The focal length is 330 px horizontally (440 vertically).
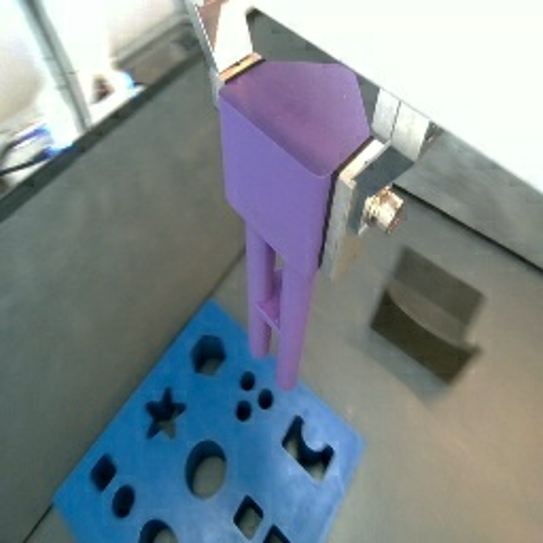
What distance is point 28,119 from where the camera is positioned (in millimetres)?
649

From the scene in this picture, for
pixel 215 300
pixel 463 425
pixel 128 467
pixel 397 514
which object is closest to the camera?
pixel 128 467

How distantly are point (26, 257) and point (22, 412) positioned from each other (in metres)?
0.124

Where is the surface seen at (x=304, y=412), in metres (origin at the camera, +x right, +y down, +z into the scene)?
(0.044, 0.115, 0.368)

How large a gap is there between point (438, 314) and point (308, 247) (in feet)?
1.351

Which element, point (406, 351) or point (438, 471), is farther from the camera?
point (406, 351)

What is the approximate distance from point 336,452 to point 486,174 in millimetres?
427

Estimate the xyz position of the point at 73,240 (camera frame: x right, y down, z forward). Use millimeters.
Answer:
(-223, -29, 383)

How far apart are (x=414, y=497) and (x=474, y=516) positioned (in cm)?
6.3

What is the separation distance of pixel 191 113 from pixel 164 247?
154mm

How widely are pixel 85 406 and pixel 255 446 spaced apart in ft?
0.674

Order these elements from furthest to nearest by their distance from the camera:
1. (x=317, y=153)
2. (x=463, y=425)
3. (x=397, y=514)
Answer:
1. (x=463, y=425)
2. (x=397, y=514)
3. (x=317, y=153)

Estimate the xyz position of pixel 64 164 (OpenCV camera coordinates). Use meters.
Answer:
(-0.229, -0.094, 0.377)

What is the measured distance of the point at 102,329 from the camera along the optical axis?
15.77 inches

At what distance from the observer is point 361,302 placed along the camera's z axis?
49.4cm

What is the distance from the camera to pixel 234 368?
0.393 m

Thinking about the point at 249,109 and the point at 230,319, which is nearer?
the point at 249,109

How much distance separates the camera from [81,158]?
15.31 inches

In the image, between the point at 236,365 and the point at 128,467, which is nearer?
the point at 128,467

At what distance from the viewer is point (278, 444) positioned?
0.353m

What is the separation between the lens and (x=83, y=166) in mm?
390

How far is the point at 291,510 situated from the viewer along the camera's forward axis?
0.324 m

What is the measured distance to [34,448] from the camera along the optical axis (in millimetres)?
357
